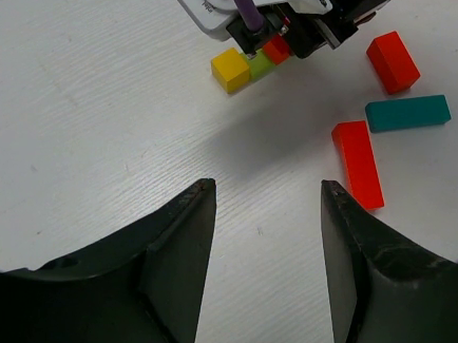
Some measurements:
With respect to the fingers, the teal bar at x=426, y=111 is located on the right.
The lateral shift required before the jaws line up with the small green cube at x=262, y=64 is 13 millimeters to the left.
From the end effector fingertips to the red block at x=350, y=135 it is 212 millimeters.
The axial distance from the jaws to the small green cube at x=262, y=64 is 207 millimeters.
